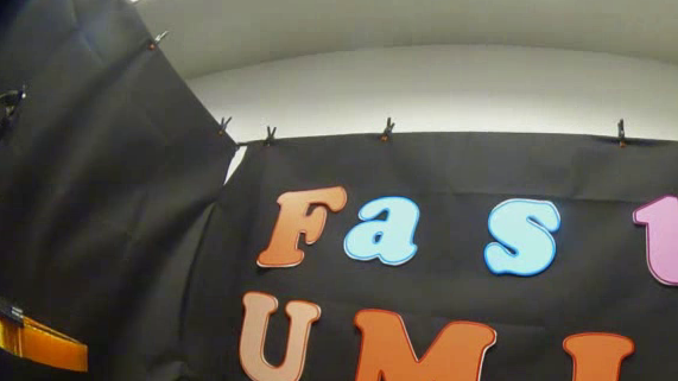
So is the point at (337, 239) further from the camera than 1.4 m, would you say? No.
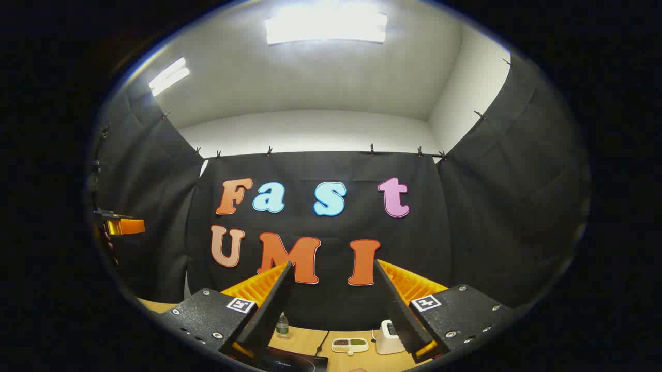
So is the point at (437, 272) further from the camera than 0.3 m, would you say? Yes.
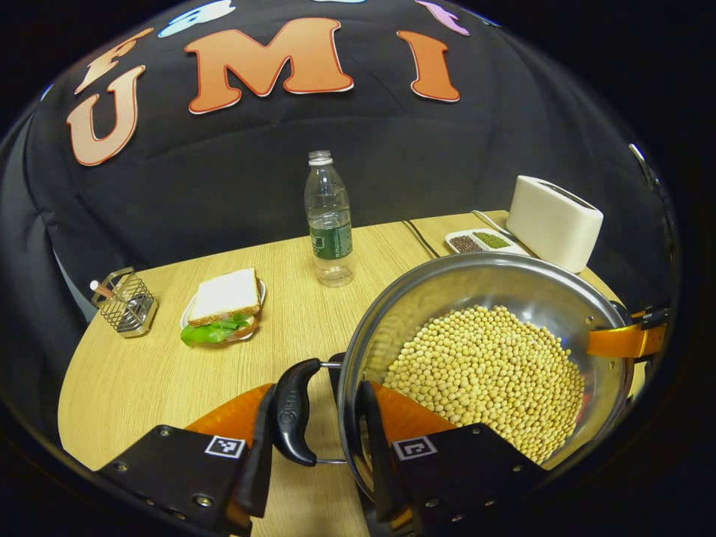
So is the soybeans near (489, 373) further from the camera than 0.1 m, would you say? Yes.
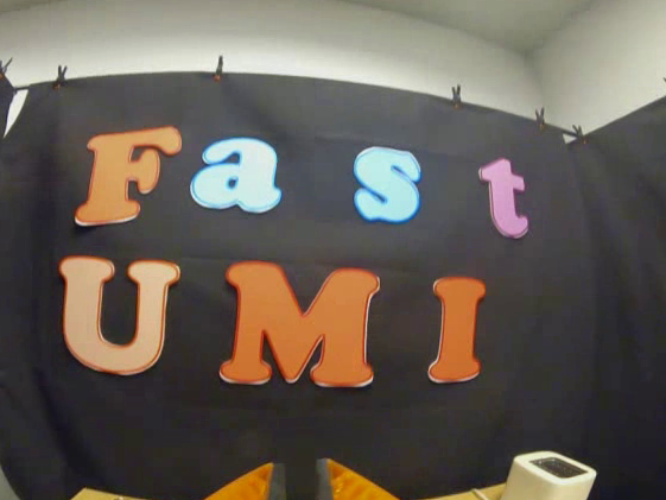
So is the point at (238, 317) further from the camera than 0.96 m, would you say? No.
